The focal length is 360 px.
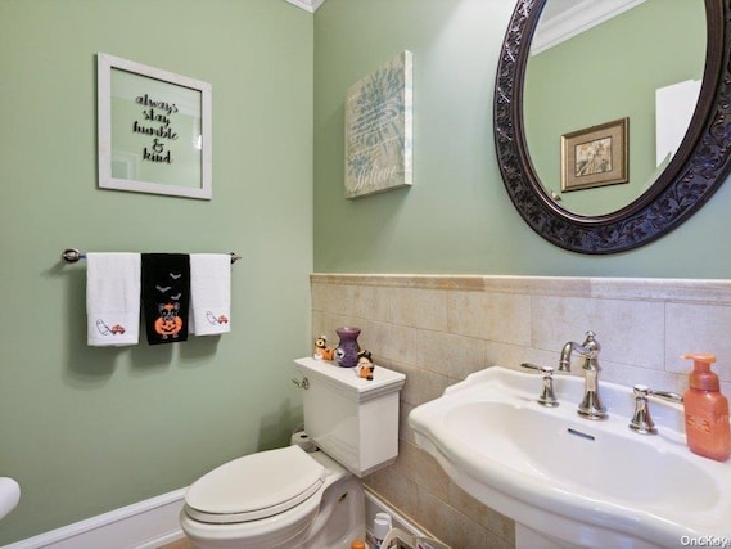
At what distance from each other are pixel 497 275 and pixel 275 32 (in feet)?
5.48

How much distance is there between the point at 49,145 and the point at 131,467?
1.29 meters

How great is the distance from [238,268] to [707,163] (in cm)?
163

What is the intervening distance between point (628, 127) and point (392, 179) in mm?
753

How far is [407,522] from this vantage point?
1.37 m

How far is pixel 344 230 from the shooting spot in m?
1.73

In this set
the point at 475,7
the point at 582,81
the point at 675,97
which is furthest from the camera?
the point at 475,7

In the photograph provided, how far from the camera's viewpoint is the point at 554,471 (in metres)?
0.85

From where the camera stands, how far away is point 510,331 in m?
1.07

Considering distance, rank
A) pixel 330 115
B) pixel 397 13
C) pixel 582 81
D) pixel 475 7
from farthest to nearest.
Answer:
pixel 330 115 > pixel 397 13 > pixel 475 7 > pixel 582 81

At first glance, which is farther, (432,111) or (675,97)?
(432,111)

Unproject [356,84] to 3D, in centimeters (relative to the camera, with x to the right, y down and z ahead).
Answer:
(-4, -86, 160)

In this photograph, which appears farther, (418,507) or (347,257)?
(347,257)

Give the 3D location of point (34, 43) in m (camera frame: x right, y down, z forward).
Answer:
(-1.19, -0.83, 1.24)

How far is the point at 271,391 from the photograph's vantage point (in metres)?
1.80

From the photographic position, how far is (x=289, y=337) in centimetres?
186

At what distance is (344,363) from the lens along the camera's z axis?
1431 millimetres

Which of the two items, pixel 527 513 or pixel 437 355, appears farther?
pixel 437 355

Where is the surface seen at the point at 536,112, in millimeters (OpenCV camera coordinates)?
(488, -465, 1035)

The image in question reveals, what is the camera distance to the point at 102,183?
4.45 feet

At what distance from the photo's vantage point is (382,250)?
152cm

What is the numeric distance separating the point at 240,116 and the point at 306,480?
160 centimetres

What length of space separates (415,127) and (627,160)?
0.72 metres
